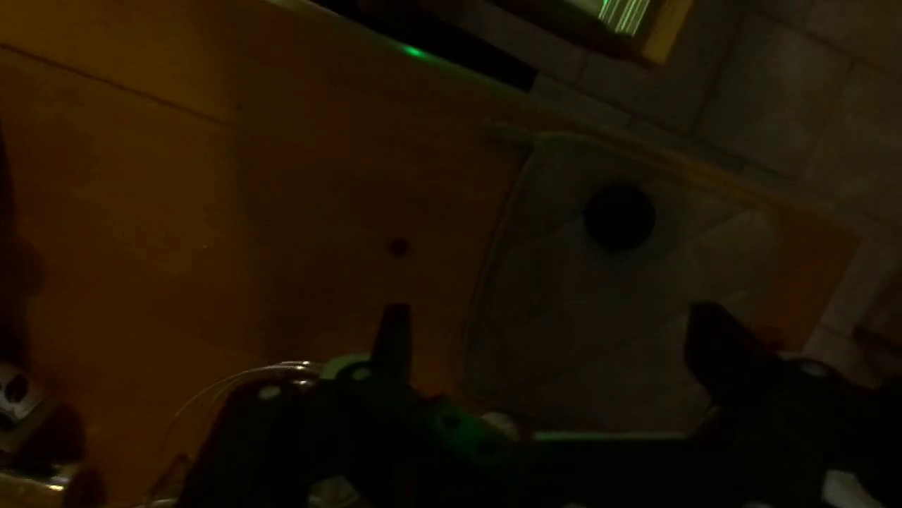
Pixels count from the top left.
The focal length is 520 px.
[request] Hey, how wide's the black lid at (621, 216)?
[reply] Approximately 0.048m.
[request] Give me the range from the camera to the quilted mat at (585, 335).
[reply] Approximately 0.394m.
